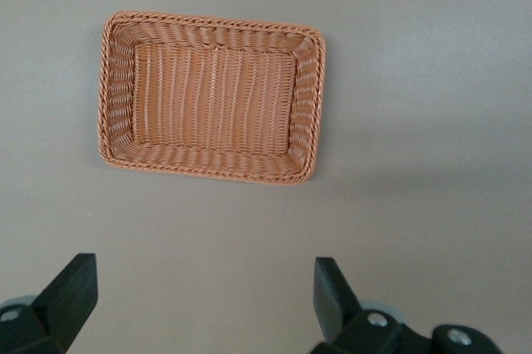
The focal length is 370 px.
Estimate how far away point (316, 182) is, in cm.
63.9
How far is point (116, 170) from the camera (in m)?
0.65
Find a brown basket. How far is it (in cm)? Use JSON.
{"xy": [214, 97], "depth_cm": 62.6}
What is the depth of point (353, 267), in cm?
65.2
